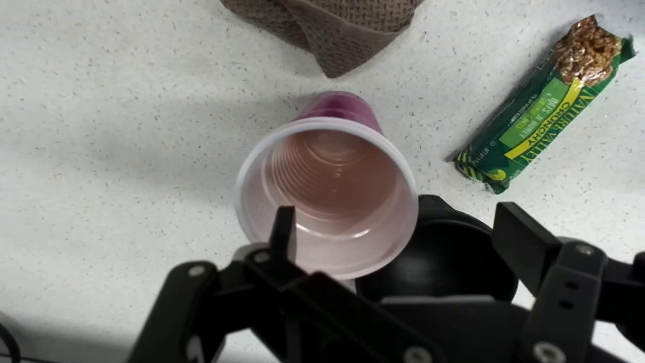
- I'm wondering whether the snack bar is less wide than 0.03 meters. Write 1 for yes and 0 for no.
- 0
